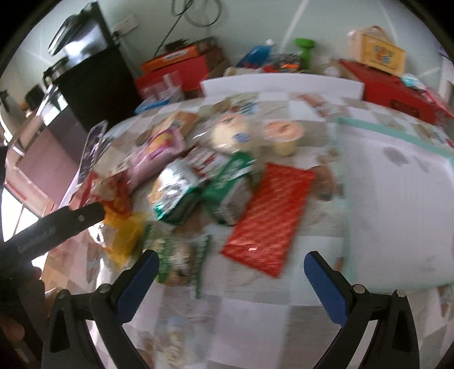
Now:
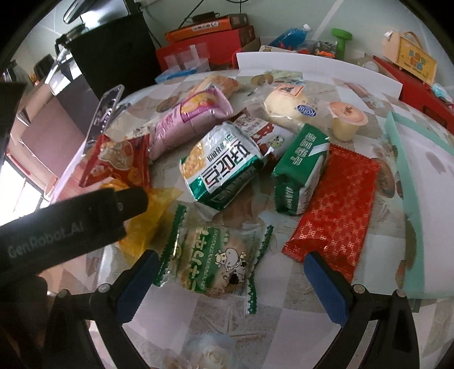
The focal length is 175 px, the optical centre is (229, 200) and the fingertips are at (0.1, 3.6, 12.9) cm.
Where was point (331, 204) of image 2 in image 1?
[260, 214]
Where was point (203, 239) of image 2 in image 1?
[162, 246]
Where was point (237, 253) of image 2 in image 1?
[183, 254]
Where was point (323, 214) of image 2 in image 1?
[252, 223]
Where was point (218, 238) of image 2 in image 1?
[171, 244]
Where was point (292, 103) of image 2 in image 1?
[231, 133]
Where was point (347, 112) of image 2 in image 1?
[282, 130]
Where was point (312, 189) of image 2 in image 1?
[240, 204]
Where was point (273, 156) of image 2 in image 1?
[211, 181]
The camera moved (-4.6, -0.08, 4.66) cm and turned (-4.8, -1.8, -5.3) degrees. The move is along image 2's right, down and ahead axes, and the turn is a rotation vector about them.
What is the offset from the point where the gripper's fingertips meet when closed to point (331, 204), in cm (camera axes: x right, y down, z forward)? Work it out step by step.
In image 1: (260, 214)
Lens distortion: too large to triangulate
Depth by eye ≈ 12.0 cm
Right of the camera ≈ 7.9 cm
Down from the camera ≈ 0.3 cm
From the fingertips = (right, down, depth) - fingertips = (7.9, 0.3, 12.0) - (0.1, 3.6, 12.9) = (7.8, -3.3, -0.9) cm
Between the fingers? no
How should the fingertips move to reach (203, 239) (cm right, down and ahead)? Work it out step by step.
In image 1: (162, 246)
Lens distortion: too large to triangulate
Depth by eye ≈ 11.2 cm
Right of the camera = (x - centre x) * depth / focal length = (203 - 229) * 11.2 / 175 = -1.7 cm
Down from the camera = (y - centre y) * depth / focal length = (239 - 200) * 11.2 / 175 = 2.5 cm
From the fingertips = (right, down, depth) - fingertips = (-1.7, 2.5, 11.2) - (0.1, 3.6, 12.9) = (-1.8, -1.1, -1.7) cm
Between the fingers? maybe
